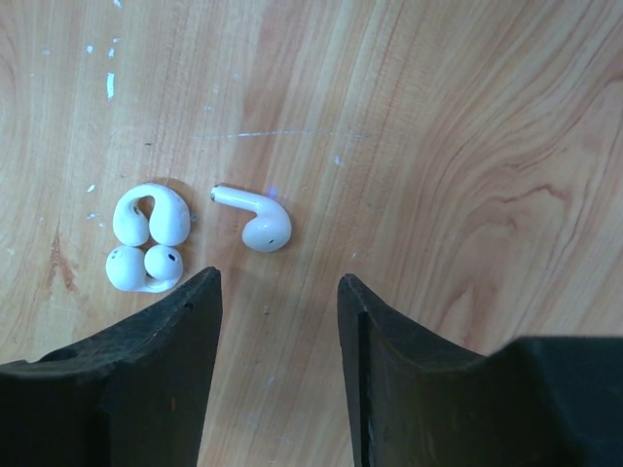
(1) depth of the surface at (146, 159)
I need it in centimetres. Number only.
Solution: 14.9
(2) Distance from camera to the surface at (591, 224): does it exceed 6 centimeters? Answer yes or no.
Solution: Yes.
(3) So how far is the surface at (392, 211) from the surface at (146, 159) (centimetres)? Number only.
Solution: 9.1
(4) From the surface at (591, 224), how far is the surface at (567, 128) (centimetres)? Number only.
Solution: 3.5
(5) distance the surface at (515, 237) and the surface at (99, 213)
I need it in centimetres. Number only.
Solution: 15.4
